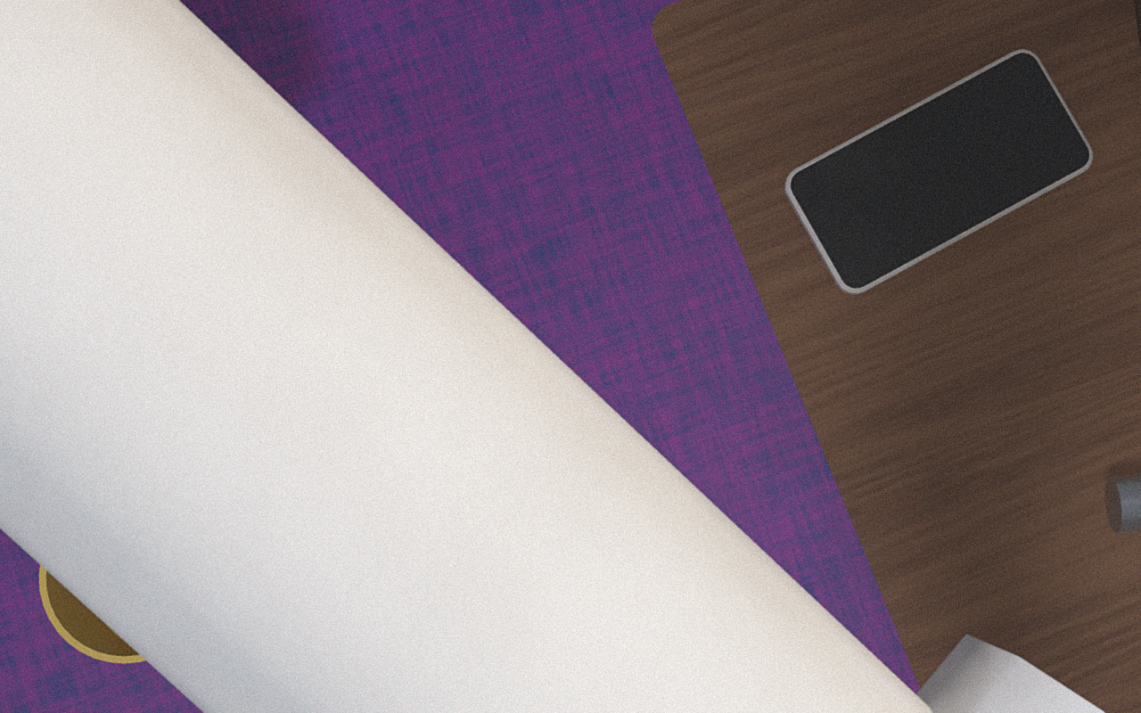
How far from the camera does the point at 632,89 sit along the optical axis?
98.6 cm

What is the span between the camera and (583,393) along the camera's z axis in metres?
0.315

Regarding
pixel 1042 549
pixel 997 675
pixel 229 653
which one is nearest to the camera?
pixel 229 653

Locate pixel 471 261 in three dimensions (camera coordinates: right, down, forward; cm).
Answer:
(-4.8, -4.6, 97.5)

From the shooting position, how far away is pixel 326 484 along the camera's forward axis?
0.282 meters

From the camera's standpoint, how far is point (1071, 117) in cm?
97.8

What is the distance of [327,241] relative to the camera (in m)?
0.292

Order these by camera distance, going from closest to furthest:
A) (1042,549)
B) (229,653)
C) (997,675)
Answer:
(229,653) < (997,675) < (1042,549)

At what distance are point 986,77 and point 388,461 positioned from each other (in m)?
0.749

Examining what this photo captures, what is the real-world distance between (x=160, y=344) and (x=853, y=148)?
72.9 centimetres

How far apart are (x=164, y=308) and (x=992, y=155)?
0.749m

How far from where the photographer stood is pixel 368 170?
0.980 m

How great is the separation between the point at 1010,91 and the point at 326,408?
0.752 m

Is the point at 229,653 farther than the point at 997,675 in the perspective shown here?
No

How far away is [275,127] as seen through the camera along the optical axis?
30.1cm

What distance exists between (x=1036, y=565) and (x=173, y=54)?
2.413 feet

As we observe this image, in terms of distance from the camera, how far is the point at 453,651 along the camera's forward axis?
0.284 m

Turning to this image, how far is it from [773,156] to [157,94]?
0.715 m

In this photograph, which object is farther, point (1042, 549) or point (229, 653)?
point (1042, 549)

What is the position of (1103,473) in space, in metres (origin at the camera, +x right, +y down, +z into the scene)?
(0.256, 0.056, 0.966)

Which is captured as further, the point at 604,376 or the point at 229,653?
the point at 604,376

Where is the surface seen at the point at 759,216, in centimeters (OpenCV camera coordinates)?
(9.2, -6.8, 97.9)

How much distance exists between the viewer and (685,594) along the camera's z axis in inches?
11.66
